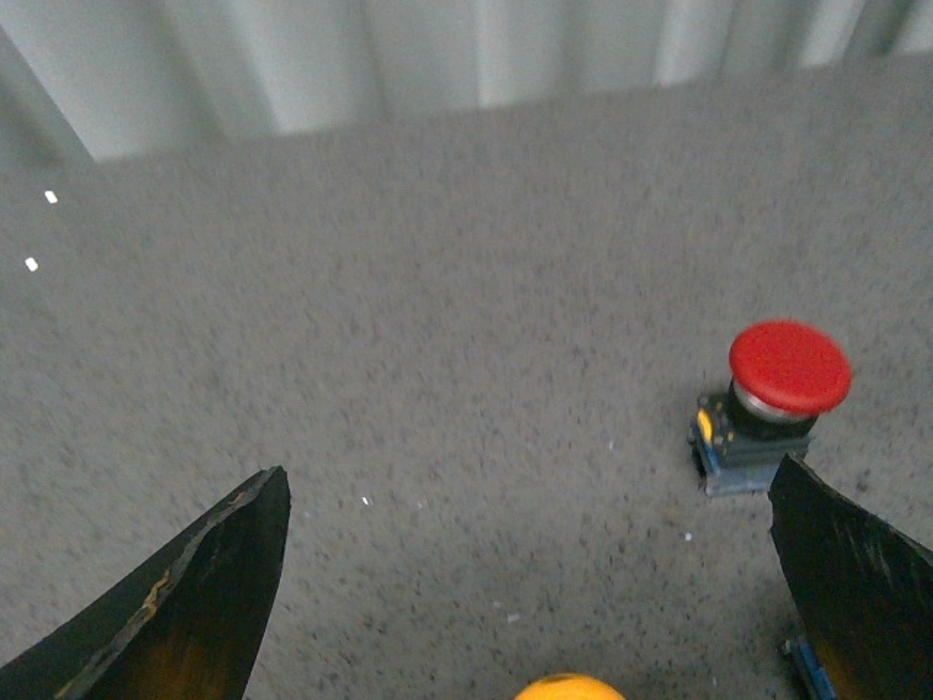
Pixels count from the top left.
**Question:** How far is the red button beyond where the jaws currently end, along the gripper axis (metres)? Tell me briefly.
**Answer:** 0.088 metres.

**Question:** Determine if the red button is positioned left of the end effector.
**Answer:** nope

